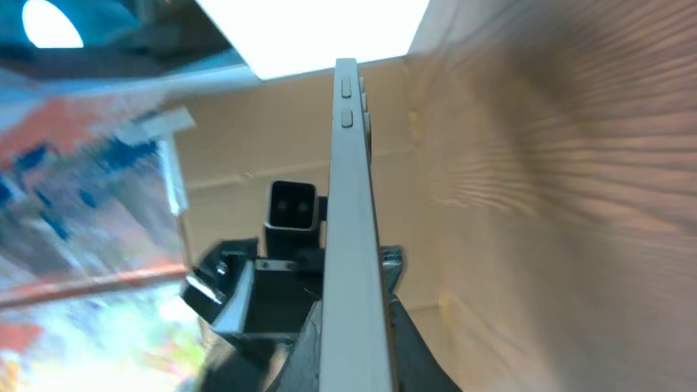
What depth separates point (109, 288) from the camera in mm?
909

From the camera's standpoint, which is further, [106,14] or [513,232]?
[106,14]

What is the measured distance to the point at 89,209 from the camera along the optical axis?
0.893 m

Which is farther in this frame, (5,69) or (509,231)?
(5,69)

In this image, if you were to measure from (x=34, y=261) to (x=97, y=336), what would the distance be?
9.57 inches

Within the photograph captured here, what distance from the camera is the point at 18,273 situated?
908 millimetres

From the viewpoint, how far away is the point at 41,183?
88.9 centimetres

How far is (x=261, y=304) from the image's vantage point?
0.276 meters

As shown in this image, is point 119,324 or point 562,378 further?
point 119,324

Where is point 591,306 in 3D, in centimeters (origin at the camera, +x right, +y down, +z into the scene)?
(20.4, 9.3, 31.2)

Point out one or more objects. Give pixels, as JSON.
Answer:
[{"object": "phone", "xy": [353, 206]}]

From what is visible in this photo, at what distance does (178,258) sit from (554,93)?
2.841ft

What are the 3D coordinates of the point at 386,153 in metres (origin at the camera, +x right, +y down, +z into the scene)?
(0.091, -0.100, 0.878)

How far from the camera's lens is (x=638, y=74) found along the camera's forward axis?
223 millimetres

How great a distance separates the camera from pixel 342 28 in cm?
69.1

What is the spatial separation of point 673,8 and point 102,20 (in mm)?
810

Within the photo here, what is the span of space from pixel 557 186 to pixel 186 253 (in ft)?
2.701

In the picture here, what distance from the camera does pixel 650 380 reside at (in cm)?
25.9
